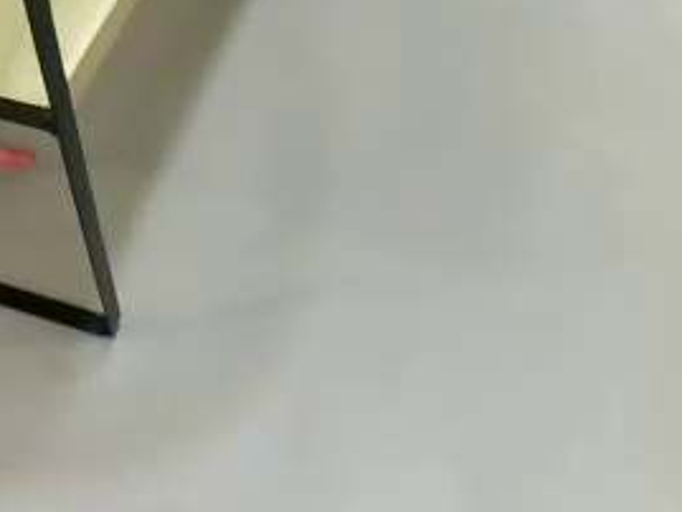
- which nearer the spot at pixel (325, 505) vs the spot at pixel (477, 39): The spot at pixel (325, 505).
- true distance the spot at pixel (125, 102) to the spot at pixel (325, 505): 9.8 inches.
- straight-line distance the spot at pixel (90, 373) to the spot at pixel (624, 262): 10.9 inches.
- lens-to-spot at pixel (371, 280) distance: 17.7 inches.
